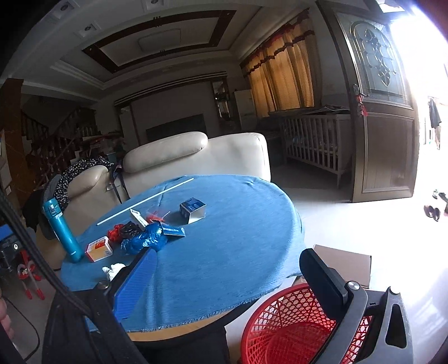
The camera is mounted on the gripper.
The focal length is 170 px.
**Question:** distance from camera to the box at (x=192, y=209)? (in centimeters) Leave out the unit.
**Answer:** 50.7

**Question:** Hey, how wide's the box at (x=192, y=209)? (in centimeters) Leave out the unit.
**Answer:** 8.6

